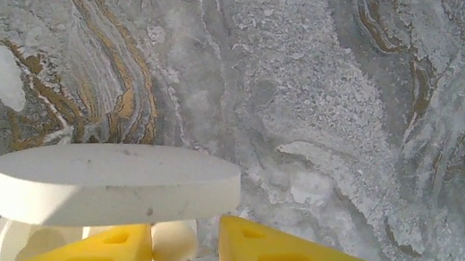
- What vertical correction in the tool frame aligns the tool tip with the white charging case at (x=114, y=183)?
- 2.8 centimetres up
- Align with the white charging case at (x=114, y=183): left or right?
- left
